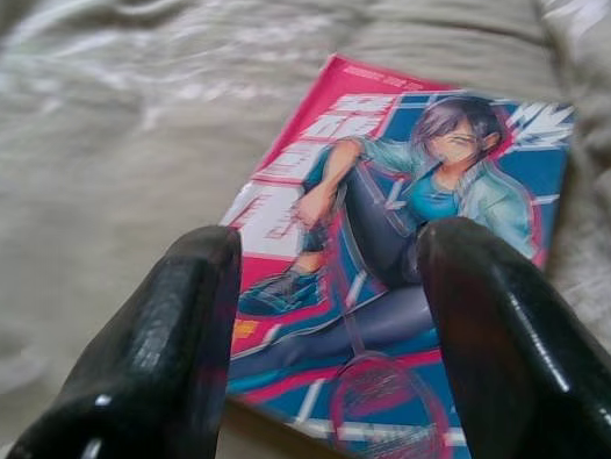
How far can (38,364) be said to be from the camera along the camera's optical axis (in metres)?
0.205

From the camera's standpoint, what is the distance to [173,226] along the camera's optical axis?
24.0cm

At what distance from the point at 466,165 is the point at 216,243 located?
0.193 metres

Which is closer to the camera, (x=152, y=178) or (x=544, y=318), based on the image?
(x=544, y=318)

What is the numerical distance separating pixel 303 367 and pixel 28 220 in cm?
16.3

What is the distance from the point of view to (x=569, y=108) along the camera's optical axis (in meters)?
0.256

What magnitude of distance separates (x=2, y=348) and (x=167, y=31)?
0.732 feet

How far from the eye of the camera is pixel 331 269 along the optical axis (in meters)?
0.215

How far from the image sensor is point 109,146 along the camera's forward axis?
0.268 meters

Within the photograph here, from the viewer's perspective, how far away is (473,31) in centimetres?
32.1

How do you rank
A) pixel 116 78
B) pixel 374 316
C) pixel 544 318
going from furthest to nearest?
1. pixel 116 78
2. pixel 374 316
3. pixel 544 318

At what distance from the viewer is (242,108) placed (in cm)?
28.6

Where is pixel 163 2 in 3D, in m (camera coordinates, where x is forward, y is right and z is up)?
(0.334, -0.104, 0.164)

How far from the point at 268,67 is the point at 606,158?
20.6 centimetres

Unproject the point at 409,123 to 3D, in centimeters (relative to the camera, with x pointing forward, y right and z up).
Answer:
(26.5, 6.0, 6.1)

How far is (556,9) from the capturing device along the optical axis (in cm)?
29.0

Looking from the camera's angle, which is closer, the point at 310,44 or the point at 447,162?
the point at 447,162

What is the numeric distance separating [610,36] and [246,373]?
25.4 cm

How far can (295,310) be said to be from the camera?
20.5 cm

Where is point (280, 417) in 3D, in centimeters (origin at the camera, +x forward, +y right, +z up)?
(18.5, -1.0, -7.5)

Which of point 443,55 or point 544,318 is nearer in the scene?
point 544,318

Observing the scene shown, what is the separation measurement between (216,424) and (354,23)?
12.36 inches

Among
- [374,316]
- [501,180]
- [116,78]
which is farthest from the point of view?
[116,78]
